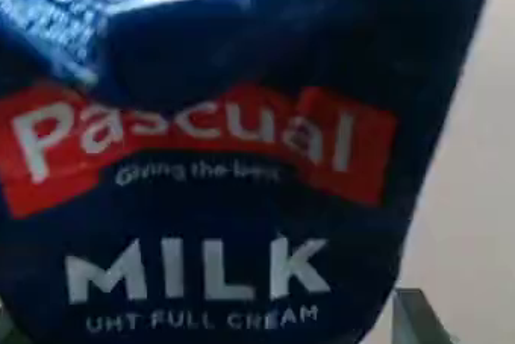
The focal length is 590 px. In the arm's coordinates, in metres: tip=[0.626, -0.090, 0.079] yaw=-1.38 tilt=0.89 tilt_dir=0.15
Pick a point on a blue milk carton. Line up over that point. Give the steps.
Blue milk carton: at (212, 134)
Where the gripper would land: (225, 294)
Gap right in the picture ~ -0.001 m
Gap up in the picture ~ -0.018 m (measured in the arm's xy plane; from this camera angle, the point appears above the landing spot)
Picture right, in the arm's axes = (cos(yaw), sin(yaw)) = (cos(-1.38), sin(-1.38)) = (0.190, -0.982)
Picture up, in the arm's axes = (-sin(yaw), cos(yaw)) = (0.982, 0.190)
Move = gap right * picture right + gap up * picture up = -0.001 * (0.190, -0.982) + (-0.018) * (0.982, 0.190) = (-0.018, -0.002) m
Goal = tip + move = (0.626, -0.090) + (-0.018, -0.002) = (0.608, -0.092) m
Distance to move = sqrt((-0.018)**2 + (-0.002)**2) = 0.018 m
Lined up to begin with (within 0.02 m)? 0.018 < 0.02, so yes
